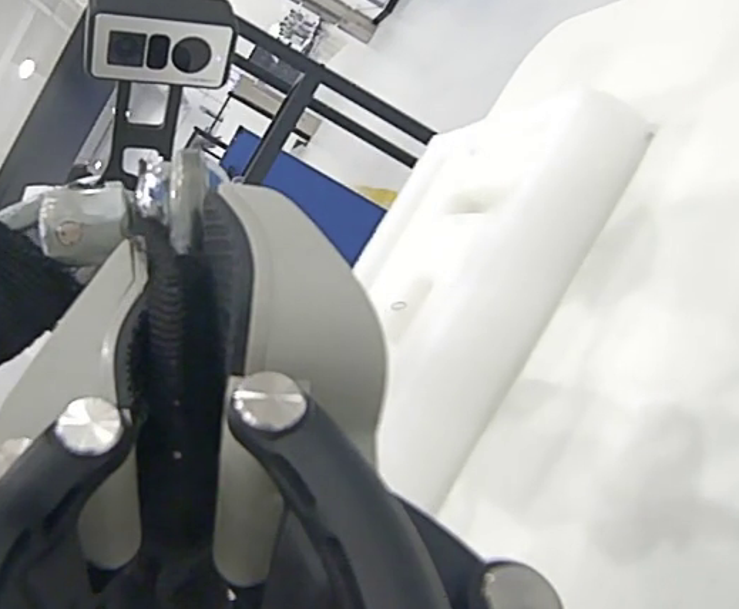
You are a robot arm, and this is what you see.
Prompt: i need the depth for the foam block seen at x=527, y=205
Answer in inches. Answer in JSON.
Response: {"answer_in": 14.6}

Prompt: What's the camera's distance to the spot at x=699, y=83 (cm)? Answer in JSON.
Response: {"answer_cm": 36.7}

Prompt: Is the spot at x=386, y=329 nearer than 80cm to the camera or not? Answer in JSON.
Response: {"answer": true}

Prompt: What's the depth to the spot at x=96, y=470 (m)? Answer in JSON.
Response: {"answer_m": 0.079}

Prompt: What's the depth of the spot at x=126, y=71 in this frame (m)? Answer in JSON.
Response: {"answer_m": 0.276}

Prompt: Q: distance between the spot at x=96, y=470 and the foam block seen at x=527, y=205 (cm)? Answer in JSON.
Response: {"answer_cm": 32.2}

